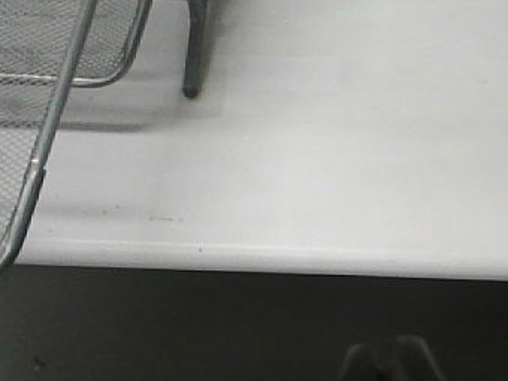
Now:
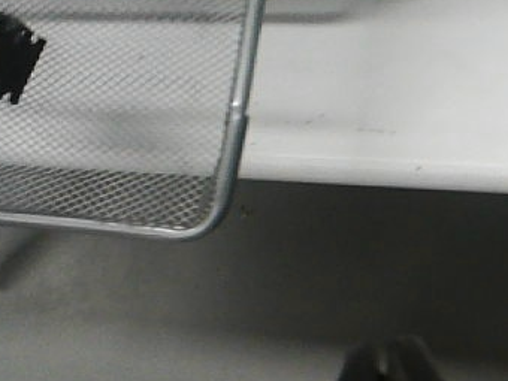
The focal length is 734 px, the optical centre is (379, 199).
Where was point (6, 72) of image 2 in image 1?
out of view
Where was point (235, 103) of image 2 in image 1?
[34, 160]
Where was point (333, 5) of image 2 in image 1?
[137, 118]
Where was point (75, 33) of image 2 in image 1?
out of view
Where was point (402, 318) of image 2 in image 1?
out of view
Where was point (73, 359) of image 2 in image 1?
out of view
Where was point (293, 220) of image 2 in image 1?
[93, 369]
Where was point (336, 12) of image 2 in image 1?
[139, 124]
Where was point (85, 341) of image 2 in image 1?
out of view
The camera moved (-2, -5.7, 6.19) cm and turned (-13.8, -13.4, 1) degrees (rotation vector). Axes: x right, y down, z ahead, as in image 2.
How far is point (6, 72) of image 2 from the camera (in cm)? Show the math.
In image 1: out of view, so can't triangulate
Depth ≈ 29.7 cm
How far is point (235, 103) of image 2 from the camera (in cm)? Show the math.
In image 1: (34, 160)
Lens distortion: small
With the camera's turn undone = (34, 160) rotated by (13.8, 13.4, -1) degrees = (215, -9)
Parallax in y = -9 - 103 = -112 px
Pixels from centre = -9 - 199 = -208 px
Depth = (focal length * move down - pixels from centre * move ahead) / parallax = (734 * (-5.7) - (-208) * 6.19) / (-112) = (-4183.8 - (-1287.52)) / (-112) = -2896.28 / (-112) = 25.9 cm
